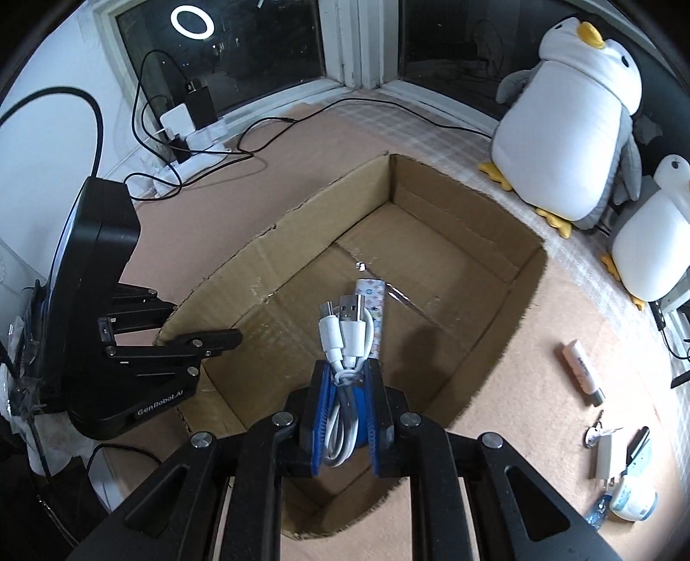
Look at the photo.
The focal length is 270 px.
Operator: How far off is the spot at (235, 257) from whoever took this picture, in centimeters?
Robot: 17.3
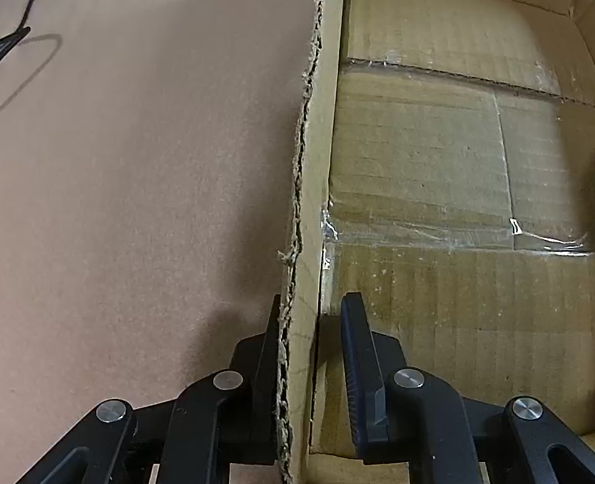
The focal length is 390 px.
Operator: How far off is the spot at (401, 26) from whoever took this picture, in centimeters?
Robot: 16.8
